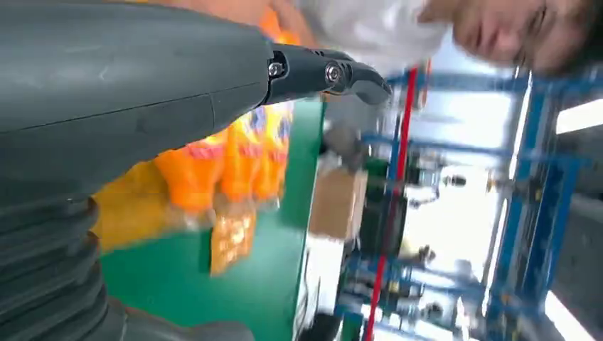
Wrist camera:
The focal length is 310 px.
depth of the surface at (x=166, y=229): 39.6 centimeters
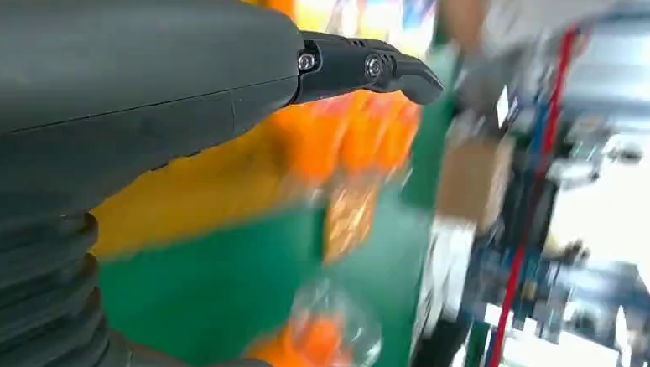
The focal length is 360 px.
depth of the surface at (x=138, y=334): 28.6 centimeters
